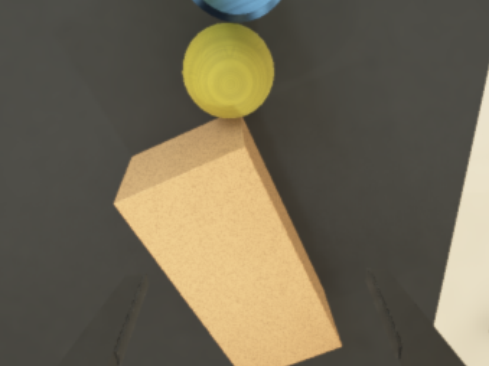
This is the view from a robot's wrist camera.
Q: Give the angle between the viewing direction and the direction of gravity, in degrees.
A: 29°.
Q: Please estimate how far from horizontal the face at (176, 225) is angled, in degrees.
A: 0°.
